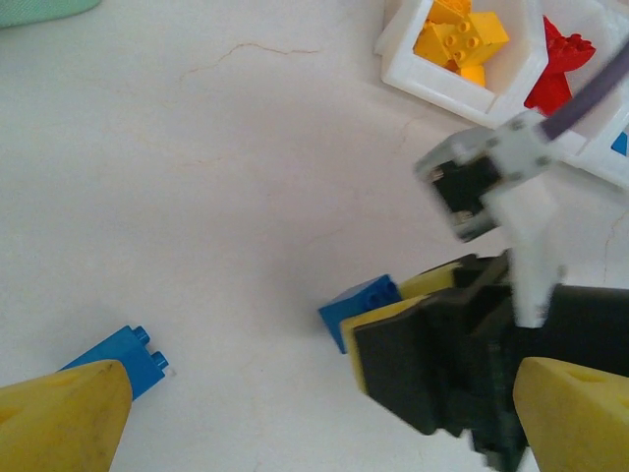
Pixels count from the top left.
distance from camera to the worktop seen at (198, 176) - 258 millimetres
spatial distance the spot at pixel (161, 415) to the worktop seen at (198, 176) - 146 millimetres
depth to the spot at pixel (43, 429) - 67 millimetres
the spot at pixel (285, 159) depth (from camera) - 290 millimetres
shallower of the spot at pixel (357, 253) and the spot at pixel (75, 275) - the spot at pixel (75, 275)
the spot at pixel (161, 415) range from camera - 209 millimetres
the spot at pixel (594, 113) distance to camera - 387 millimetres
